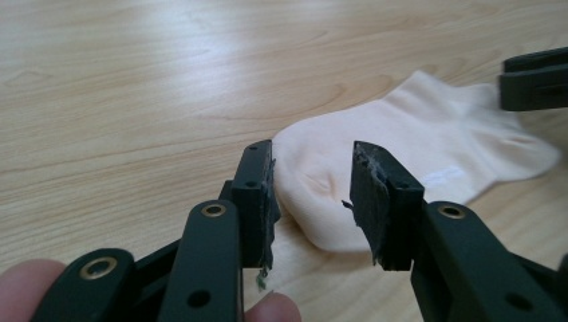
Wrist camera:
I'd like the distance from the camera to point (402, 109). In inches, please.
Around 7.6 inches.

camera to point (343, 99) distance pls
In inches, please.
Point (343, 99) sits about 7.5 inches away.

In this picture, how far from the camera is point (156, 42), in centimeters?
Point (156, 42) sits about 19.3 centimeters away.

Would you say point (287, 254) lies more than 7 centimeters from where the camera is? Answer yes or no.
yes

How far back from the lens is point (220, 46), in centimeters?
Around 20.1 centimeters.

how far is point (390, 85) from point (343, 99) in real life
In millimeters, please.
About 43 millimeters.

